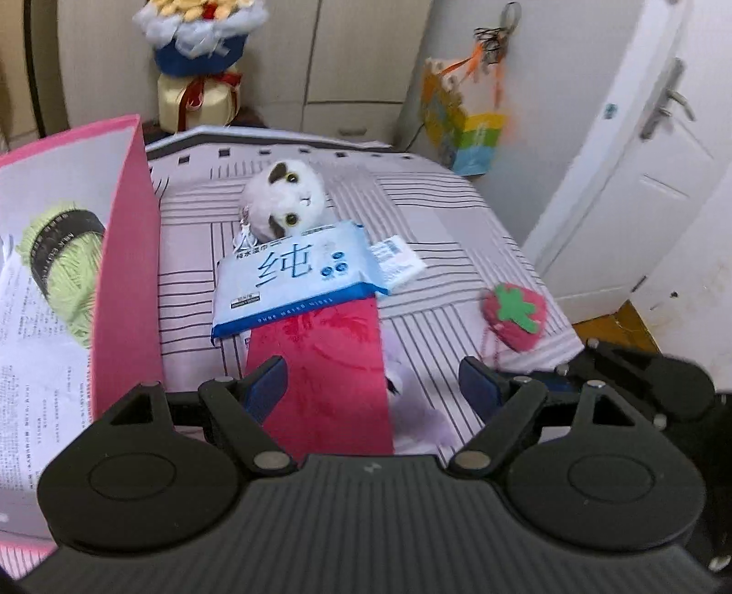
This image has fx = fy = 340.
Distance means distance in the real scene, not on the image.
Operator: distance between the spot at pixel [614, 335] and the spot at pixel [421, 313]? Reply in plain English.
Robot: approx 1459 mm
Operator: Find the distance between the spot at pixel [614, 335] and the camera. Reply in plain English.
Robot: Somewhere near 1255 mm.
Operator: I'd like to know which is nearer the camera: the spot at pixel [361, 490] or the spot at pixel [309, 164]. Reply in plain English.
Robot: Going with the spot at pixel [361, 490].
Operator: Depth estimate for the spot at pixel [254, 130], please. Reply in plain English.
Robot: 449 mm, roughly.
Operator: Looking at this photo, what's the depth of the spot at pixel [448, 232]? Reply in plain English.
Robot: 379 mm or so.
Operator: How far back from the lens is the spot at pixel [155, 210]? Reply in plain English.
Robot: The camera is 261 mm from the spot at pixel [155, 210].
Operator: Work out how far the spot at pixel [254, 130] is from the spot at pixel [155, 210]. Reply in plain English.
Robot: 248 mm or so.
